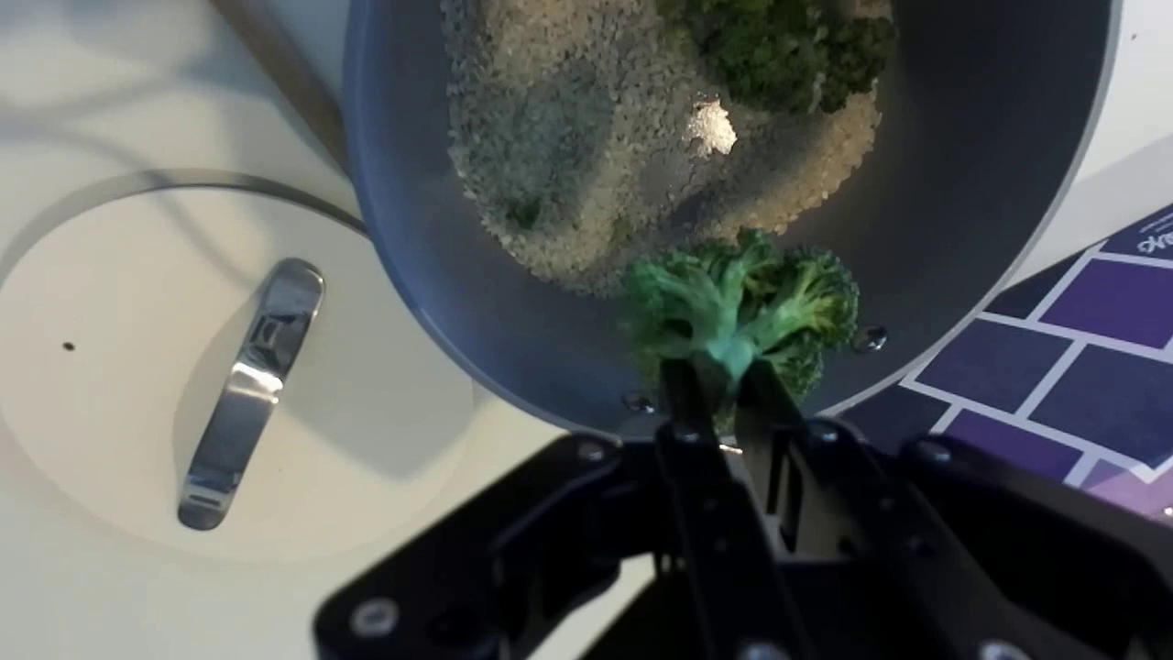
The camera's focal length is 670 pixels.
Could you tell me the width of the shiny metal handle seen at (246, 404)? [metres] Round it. It's about 0.02m across.
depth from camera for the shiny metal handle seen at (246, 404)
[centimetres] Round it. I'd estimate 29cm.
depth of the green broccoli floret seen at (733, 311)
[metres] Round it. Depth: 0.17m.
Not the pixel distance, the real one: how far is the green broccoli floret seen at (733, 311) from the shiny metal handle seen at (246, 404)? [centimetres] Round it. Best guess: 23cm.
